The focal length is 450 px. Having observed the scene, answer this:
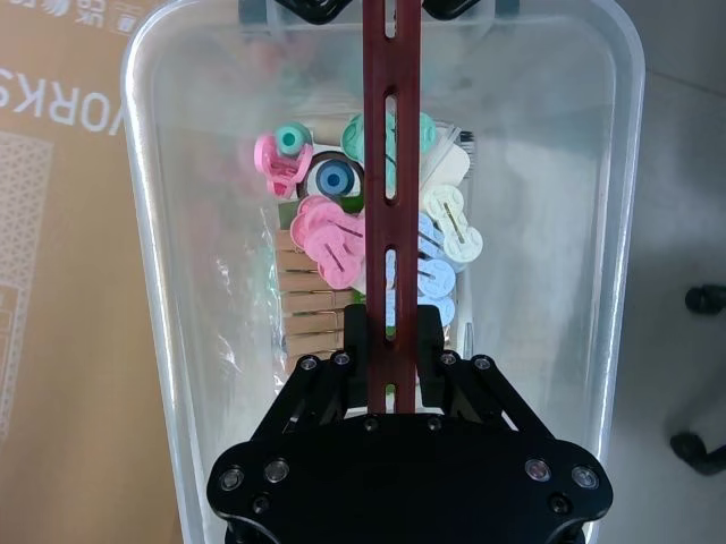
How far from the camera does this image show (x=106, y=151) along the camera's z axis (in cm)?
44.6

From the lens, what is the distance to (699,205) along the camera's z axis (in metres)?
0.937

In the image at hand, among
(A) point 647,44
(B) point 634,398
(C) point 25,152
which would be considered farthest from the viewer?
(B) point 634,398

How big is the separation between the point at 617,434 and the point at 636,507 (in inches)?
8.79

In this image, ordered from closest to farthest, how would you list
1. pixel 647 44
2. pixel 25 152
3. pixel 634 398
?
1. pixel 25 152
2. pixel 647 44
3. pixel 634 398

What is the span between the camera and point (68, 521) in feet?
1.626

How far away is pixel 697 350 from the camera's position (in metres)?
1.017

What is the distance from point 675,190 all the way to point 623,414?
0.532m

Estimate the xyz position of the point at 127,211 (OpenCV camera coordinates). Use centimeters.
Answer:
(-24.0, -6.3, 45.5)

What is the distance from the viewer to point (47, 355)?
47.4 cm

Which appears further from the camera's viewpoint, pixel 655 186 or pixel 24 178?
pixel 655 186

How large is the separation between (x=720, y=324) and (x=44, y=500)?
1283 mm

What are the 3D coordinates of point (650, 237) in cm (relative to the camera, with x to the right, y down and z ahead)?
(62.8, -7.7, 95.7)

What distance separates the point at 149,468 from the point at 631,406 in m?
1.056

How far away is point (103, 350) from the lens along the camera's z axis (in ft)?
1.554

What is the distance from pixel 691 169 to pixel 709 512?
0.875m

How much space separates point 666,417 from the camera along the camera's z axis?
1064 mm

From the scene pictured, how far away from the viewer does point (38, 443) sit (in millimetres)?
485

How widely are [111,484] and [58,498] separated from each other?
63 millimetres

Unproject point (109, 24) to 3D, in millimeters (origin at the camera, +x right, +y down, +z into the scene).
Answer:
(-247, -244, 432)

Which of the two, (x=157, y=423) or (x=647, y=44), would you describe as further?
(x=647, y=44)

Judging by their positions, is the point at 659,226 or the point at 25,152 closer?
the point at 25,152

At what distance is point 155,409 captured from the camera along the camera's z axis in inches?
18.95
